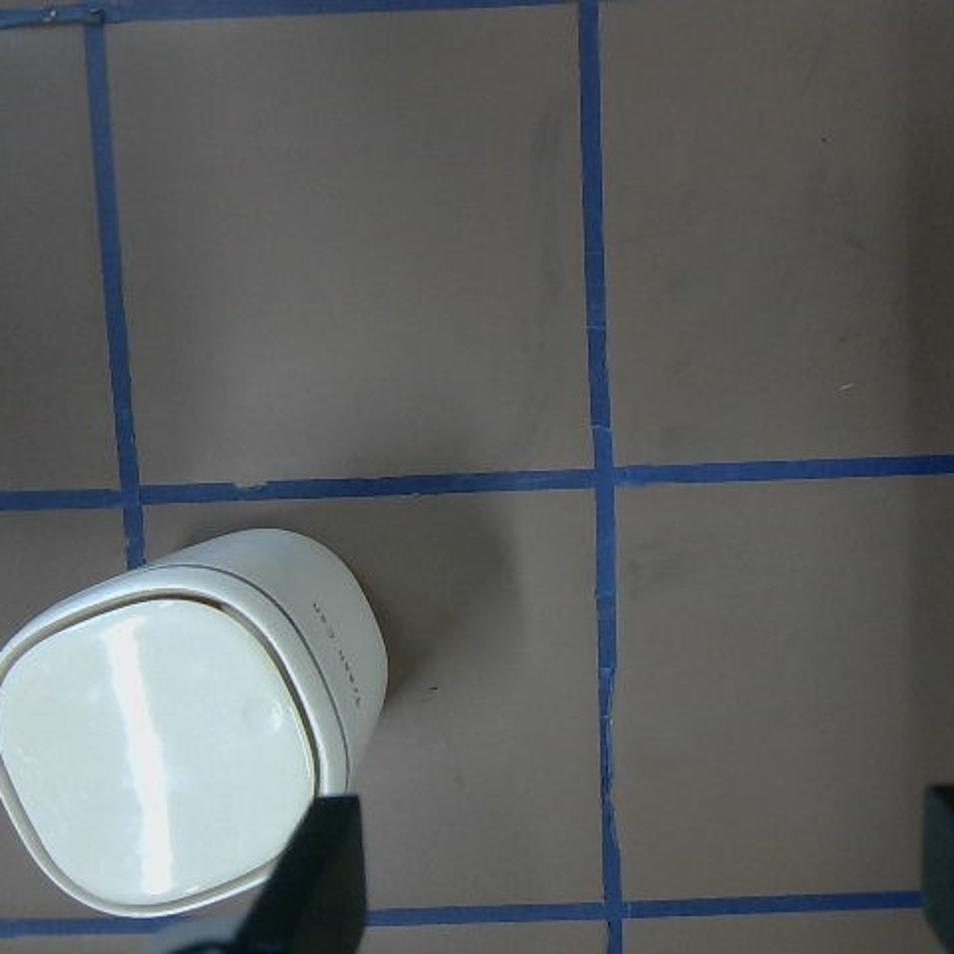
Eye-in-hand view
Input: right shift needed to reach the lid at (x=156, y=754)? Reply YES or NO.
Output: NO
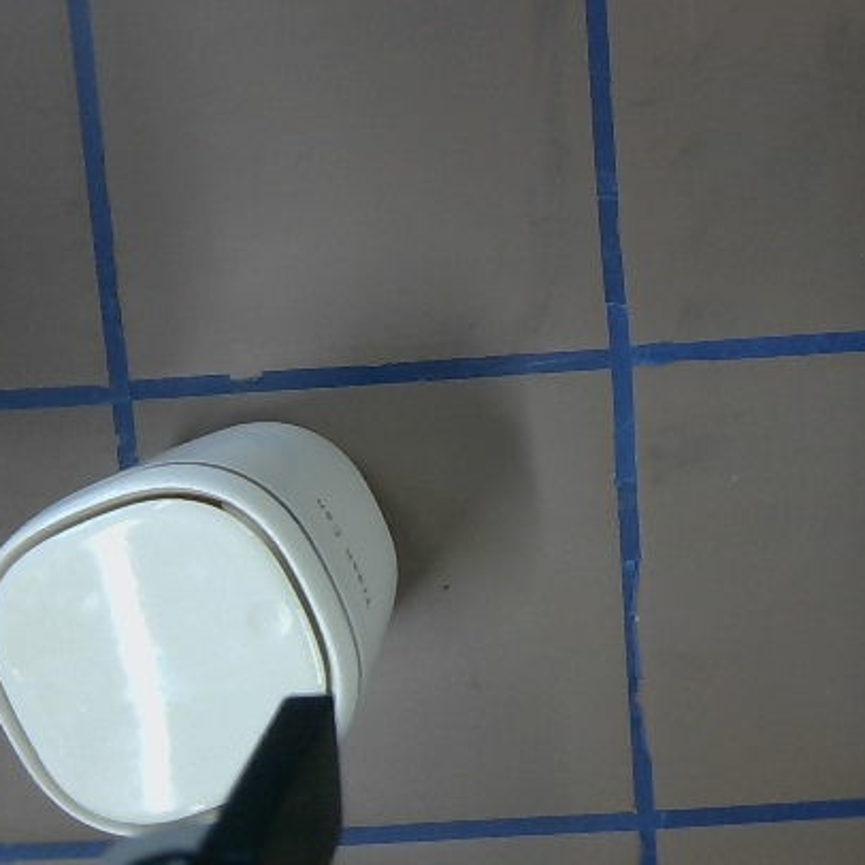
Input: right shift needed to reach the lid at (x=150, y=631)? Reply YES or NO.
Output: NO
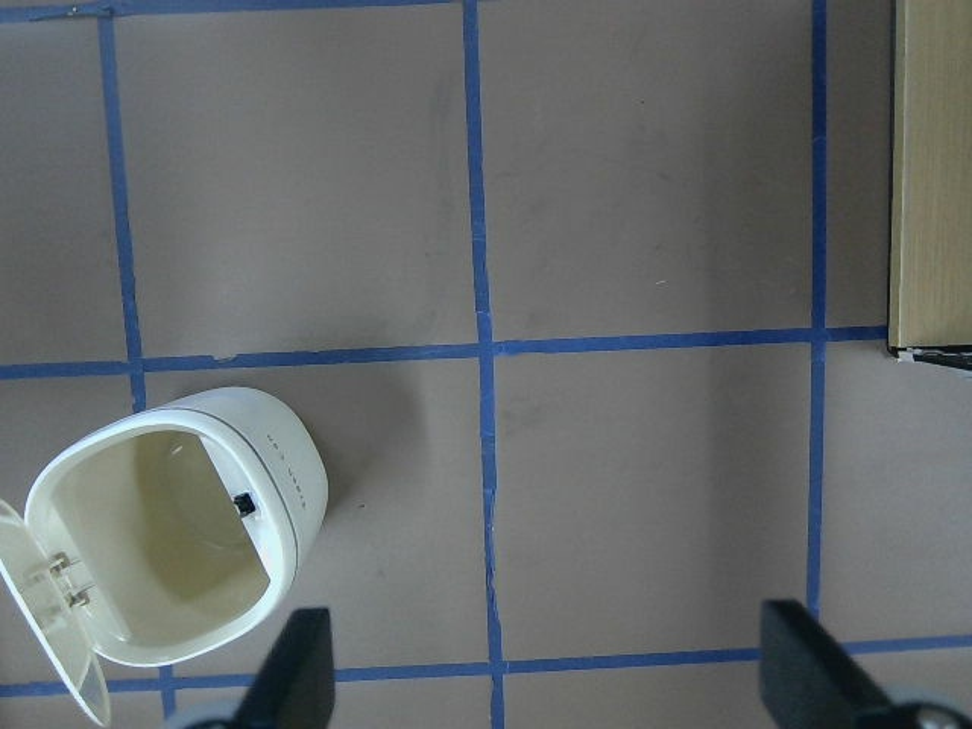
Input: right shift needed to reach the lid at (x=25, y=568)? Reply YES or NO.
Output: NO
